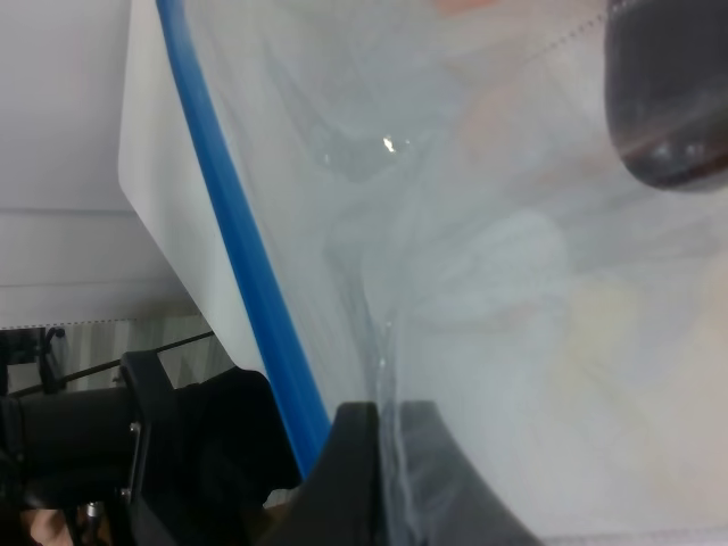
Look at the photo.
[request] From the camera, how far is the spot at (391, 74)?
[reply] Estimated at 39.3 centimeters.
[request] Give me the depth of the spot at (415, 110).
[reply] Approximately 37.9 centimeters.
[request] Checking: how far is the spot at (656, 329) from my camera right now?
[reply] Roughly 26.6 centimeters from the viewpoint.
[request] Does the spot at (204, 396) or the spot at (476, 183) sit farther from the camera?
[reply] The spot at (204, 396), it's more distant.
[request] camera to the spot at (107, 133) distance pls
[reply] That's 101.0 centimeters.
[request] How far is the spot at (38, 454) from where the picture was taken?
[reply] It's 54.5 centimeters away.
